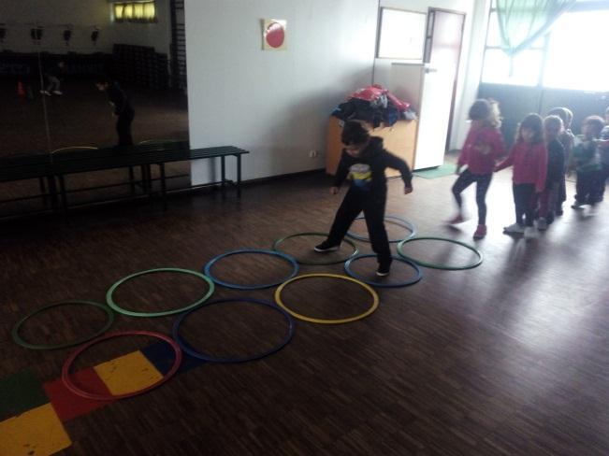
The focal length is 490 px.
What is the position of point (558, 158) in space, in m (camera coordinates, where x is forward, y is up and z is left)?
(5.52, 0.78, -2.84)

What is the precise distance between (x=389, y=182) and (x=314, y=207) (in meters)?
1.88

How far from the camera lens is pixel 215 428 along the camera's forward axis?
8.31 ft

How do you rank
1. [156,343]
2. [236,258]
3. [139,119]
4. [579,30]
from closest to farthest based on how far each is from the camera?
[156,343], [236,258], [139,119], [579,30]

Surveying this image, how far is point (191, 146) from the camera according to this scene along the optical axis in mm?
6305

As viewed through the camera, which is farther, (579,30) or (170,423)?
(579,30)

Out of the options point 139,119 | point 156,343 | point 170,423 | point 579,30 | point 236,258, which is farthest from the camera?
point 579,30

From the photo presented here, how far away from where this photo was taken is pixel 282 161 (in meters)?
7.35

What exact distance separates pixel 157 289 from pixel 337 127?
4296mm

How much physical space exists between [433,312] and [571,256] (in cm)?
207

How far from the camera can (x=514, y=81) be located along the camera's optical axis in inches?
364

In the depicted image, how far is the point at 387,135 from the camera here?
732 centimetres

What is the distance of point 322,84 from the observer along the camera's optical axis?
24.3ft

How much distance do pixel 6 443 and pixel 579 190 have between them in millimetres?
6689

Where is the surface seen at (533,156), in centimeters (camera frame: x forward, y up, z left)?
(499, 72, -231)

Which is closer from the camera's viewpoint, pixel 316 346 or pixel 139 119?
pixel 316 346

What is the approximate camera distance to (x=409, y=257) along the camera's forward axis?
4719 millimetres

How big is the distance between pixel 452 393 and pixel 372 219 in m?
1.71

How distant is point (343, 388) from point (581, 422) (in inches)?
50.4

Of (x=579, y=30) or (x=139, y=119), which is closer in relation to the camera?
(x=139, y=119)

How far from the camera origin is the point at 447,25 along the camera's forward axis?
8.66 meters

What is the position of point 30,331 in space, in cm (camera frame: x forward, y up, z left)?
(332, -69, 184)

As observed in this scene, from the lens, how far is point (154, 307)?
12.0 ft
